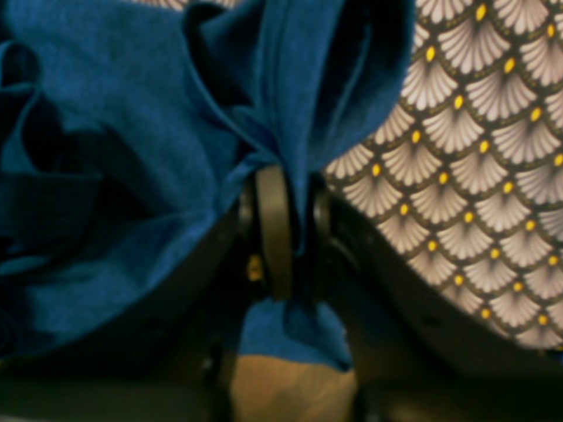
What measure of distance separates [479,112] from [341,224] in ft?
0.405

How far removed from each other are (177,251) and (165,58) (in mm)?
82

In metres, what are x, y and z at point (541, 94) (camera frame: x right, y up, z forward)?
(0.130, 0.059, 0.155)

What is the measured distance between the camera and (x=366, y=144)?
161mm

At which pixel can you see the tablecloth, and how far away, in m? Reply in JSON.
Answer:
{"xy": [512, 175], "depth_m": 0.169}

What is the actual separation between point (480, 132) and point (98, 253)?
7.68 inches

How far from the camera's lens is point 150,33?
131 mm

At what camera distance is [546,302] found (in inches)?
7.49

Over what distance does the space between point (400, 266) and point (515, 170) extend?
0.470 ft

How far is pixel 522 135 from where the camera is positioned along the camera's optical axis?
161mm

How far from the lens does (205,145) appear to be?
0.143 m

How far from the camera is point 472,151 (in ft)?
0.540

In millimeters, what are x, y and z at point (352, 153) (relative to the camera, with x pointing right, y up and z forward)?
(36, 30, 163)

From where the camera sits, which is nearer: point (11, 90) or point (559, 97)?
point (11, 90)

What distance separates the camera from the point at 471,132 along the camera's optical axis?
162 millimetres

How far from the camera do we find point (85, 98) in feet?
0.456
